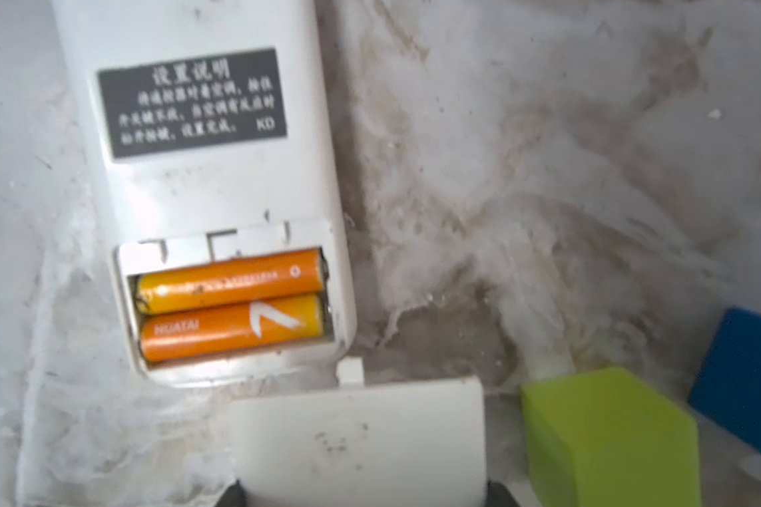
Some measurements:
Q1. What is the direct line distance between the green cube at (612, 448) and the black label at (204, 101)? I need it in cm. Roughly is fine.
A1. 11 cm

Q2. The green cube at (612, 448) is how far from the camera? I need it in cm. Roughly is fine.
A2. 10 cm

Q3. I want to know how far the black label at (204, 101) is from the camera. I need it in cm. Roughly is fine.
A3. 9 cm

